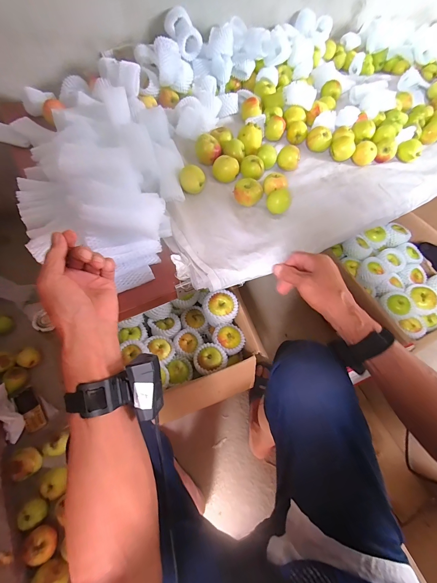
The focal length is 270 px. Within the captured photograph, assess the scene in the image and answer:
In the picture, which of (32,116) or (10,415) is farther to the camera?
(32,116)

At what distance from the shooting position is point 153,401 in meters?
0.31

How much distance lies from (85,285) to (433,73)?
4.888 feet

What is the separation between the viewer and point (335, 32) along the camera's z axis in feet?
3.50

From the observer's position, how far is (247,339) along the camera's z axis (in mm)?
695

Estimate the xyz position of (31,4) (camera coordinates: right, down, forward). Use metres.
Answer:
(-0.494, -0.756, 0.724)

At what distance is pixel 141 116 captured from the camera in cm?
65.8

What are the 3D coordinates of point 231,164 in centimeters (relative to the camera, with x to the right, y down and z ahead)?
(3.1, -30.9, 66.5)

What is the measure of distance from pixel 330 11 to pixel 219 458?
5.059 feet

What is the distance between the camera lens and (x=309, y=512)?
39.3 centimetres

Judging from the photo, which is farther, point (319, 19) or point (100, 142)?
point (319, 19)

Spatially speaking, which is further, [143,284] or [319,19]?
[319,19]

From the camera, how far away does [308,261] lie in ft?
1.43

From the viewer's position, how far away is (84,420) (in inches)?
11.36

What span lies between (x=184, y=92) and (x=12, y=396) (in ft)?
3.26

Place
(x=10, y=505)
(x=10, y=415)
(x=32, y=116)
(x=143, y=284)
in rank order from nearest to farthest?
(x=143, y=284) < (x=10, y=505) < (x=10, y=415) < (x=32, y=116)

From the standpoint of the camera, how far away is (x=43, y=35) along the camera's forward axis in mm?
771

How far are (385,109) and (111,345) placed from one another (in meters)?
1.08

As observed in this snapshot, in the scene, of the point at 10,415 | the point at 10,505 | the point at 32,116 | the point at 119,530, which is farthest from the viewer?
the point at 32,116

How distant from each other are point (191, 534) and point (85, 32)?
119.1 centimetres

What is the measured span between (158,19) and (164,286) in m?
0.84

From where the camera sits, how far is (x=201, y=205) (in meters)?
0.65

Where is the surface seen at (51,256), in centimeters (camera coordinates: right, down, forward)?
(-18.9, -3.9, 31.1)
